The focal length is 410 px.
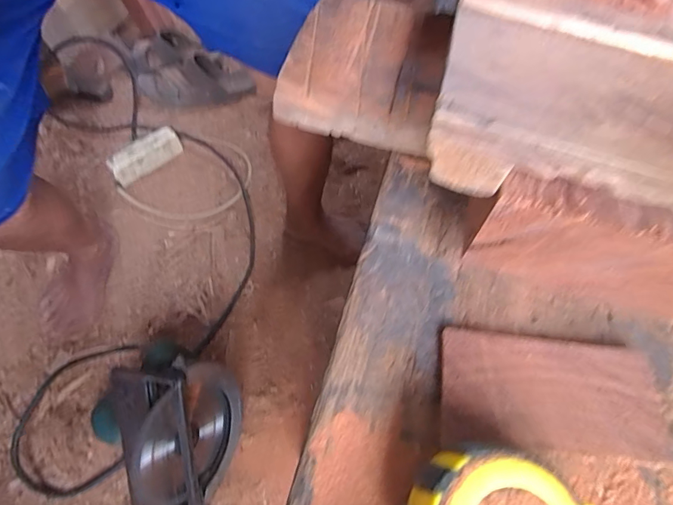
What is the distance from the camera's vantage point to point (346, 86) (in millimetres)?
255

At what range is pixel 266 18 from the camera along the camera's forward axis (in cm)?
49.8

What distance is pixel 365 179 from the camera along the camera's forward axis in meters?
1.03

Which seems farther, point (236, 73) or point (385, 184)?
point (236, 73)

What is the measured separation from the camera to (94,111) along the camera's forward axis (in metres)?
1.06

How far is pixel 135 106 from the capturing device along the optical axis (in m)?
1.05

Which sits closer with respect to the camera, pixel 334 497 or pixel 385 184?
pixel 334 497

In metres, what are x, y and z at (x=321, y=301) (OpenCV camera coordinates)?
(-0.030, 0.101, 0.858)

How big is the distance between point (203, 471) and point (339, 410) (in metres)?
0.54

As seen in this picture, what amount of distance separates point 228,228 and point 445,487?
835 millimetres

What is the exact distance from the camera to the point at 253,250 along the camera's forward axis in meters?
0.90

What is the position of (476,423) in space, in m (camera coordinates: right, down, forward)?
(0.063, 0.077, 0.181)

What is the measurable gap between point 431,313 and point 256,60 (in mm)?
458

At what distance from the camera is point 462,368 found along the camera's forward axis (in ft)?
0.64

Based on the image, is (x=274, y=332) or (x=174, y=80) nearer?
(x=274, y=332)

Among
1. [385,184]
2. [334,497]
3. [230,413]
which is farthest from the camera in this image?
[230,413]

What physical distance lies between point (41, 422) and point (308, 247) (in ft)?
1.89

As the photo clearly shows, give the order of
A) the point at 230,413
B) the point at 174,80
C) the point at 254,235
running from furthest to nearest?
1. the point at 174,80
2. the point at 254,235
3. the point at 230,413

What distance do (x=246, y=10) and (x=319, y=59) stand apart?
30.0 cm

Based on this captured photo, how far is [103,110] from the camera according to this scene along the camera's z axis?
106.4 cm

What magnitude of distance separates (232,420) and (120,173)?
59.3cm

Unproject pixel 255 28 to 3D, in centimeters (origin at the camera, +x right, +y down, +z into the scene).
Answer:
(-9.8, -27.4, 50.8)

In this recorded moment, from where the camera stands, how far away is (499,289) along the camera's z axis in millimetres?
223
